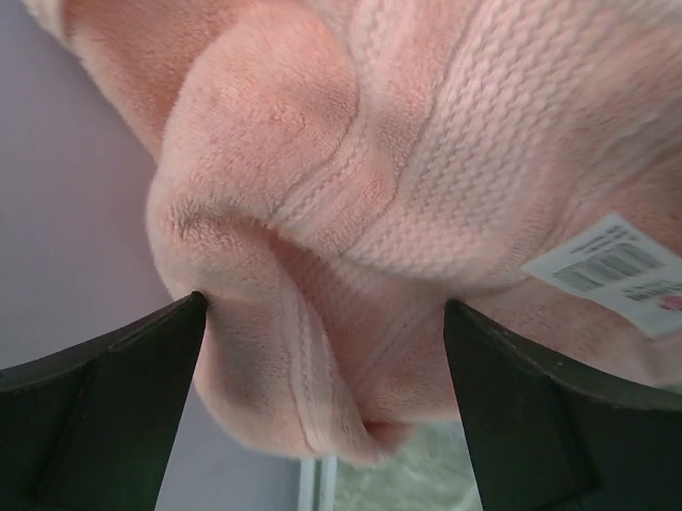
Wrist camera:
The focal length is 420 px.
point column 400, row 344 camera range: 14.9cm.
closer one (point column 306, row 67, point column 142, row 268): Point column 306, row 67.
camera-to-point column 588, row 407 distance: 6.4cm.
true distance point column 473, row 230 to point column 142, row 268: 12.8cm.
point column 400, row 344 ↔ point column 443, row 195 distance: 5.8cm.
